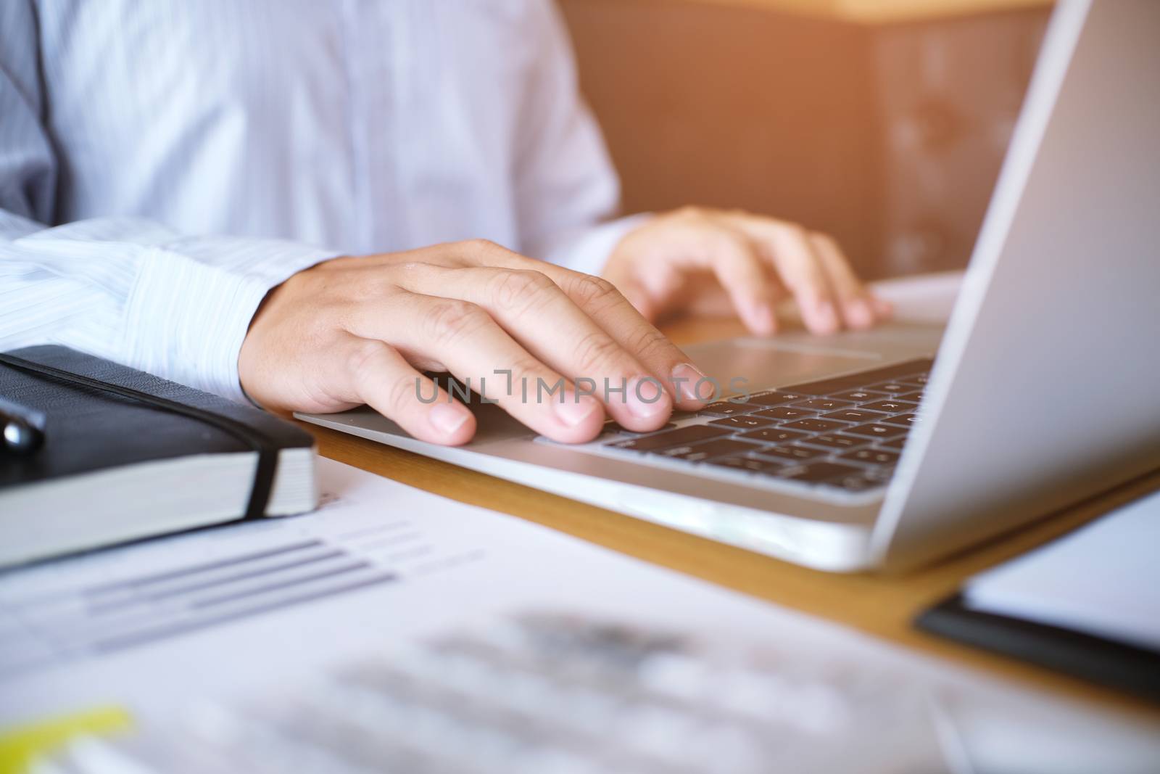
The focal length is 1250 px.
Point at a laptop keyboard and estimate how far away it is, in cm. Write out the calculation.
Pixel: (800, 431)
Edge pixels: (603, 447), (919, 414)
Apparent size = sqrt((919 - 603)**2 + (447 - 414)**2) = 318 px
Actual size ~ 12.6 cm
Distance = focal length * actual size / apparent size = 1250 * 12.6 / 318 = 49.5 cm
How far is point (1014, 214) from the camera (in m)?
0.353
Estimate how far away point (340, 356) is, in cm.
53.8
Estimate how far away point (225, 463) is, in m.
0.423
